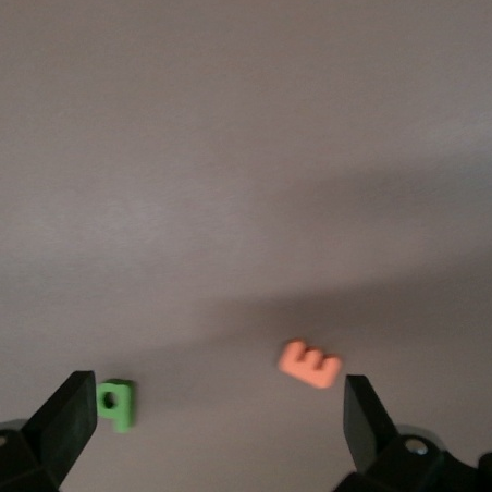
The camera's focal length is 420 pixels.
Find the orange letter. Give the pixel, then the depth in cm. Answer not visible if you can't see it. x=309, y=363, 26 centimeters
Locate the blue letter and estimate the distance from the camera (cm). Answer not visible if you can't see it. not visible
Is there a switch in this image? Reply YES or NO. NO
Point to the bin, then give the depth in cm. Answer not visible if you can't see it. not visible
